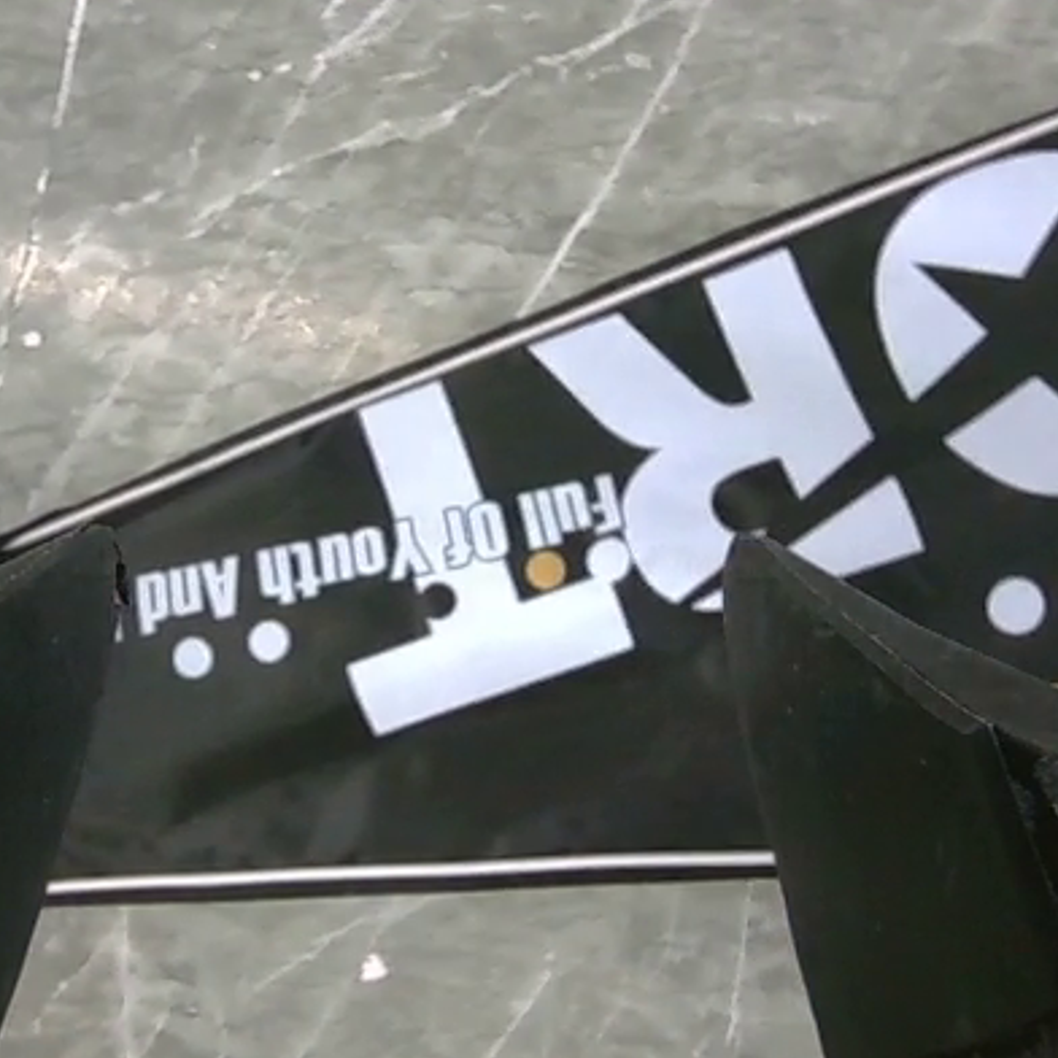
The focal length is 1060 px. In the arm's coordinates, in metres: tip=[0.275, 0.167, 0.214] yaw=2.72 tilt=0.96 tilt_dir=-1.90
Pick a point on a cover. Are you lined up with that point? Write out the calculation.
Cover: at (786, 408)
Spot straight below the gripper: (516, 535)
Gap right in the image ≈ 0.081 m
Gap up in the image ≈ 0.039 m
Image right, in the arm's axes = (cos(yaw), sin(yaw)) = (cos(2.72), sin(2.72)) = (-0.912, 0.409)
Image up, in the arm's axes = (-sin(yaw), cos(yaw)) = (-0.409, -0.912)
Move = gap right × image right + gap up × image up = 0.081 × (-0.912, 0.409) + 0.039 × (-0.409, -0.912) = (-0.090, -0.002) m
New position = tip + move = (0.275, 0.167) + (-0.090, -0.002) = (0.185, 0.165) m
Distance to move = √((-0.090)² + (-0.002)²) = 0.090 m
Lined up (within 0.02 m)? 0.090 ≥ 0.02, so no
